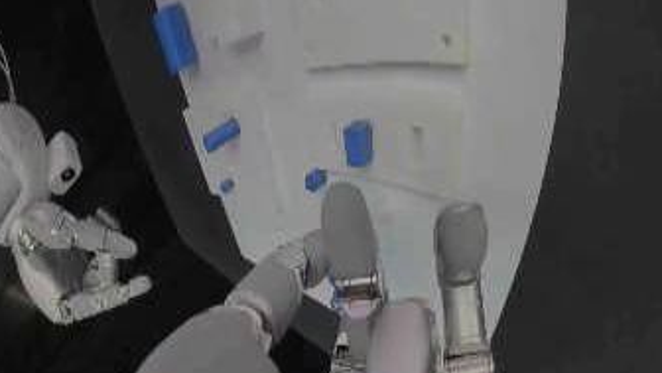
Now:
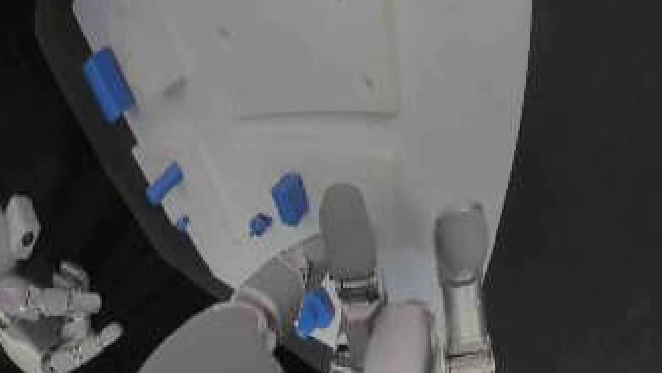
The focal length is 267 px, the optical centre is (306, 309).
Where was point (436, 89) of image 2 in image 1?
[498, 54]
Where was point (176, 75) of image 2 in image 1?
[255, 30]
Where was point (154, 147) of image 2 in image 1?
[211, 102]
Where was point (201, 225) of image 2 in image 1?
[246, 186]
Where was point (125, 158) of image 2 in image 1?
[167, 127]
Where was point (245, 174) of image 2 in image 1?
[309, 128]
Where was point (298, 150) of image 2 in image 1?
[370, 101]
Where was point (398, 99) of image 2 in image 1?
[469, 57]
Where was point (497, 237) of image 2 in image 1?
[542, 190]
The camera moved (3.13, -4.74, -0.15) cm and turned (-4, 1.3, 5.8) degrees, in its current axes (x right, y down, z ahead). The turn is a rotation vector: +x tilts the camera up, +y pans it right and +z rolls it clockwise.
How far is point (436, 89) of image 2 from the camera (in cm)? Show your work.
Same point in image 1: (498, 54)
Lens distortion: too large to triangulate
Depth ~ 8.5 cm
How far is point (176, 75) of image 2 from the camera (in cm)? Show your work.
Same point in image 1: (255, 30)
Lens distortion: too large to triangulate
Depth ~ 14.5 cm
